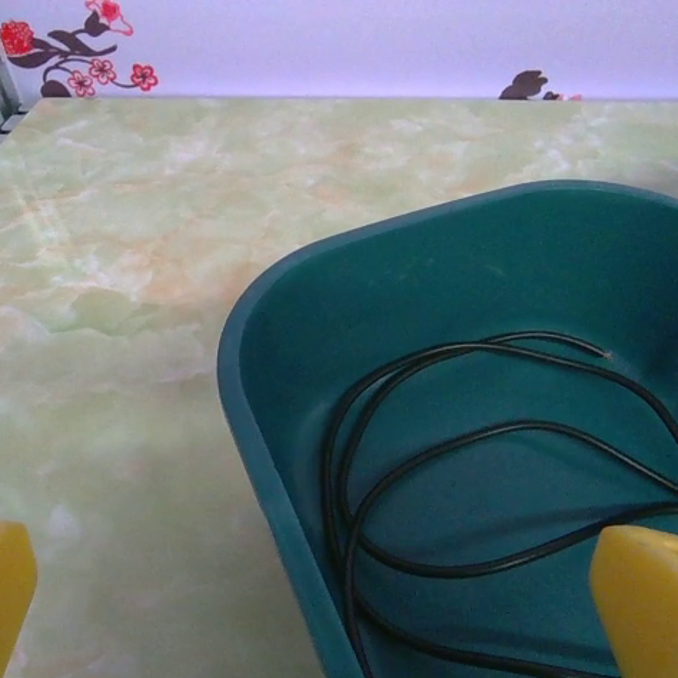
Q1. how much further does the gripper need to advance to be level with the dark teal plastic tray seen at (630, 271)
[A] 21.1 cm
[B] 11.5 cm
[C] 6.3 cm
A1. [B] 11.5 cm

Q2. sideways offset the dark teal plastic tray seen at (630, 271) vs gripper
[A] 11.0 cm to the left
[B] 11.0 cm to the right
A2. [B] 11.0 cm to the right

